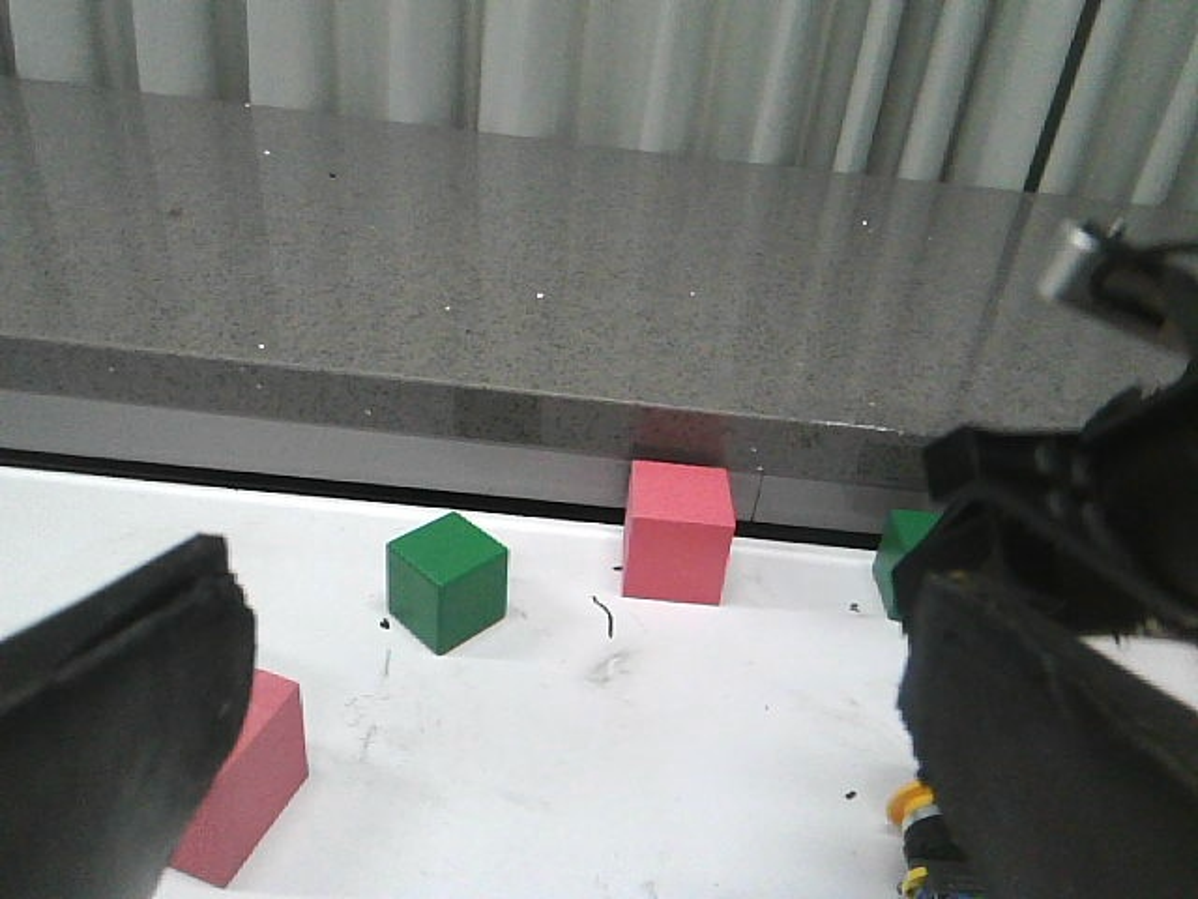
I need the width of the green cube at x=446, y=570. Answer in millimetres. A rough figure will do. Leave out the unit. Answer: 71
What's the camera depth reading for the green cube at x=446, y=570, in millimetres? A rough figure will do. Leave out the unit. Answer: 478
How broad is the large pink-red cube at x=680, y=519, in millimetres? A rough figure will do. Leave out the unit. Answer: 59
Please tell me the depth of the large pink-red cube at x=680, y=519 as seen from the camera. Answer in millimetres. A rough figure will do. Leave out the unit. Answer: 519
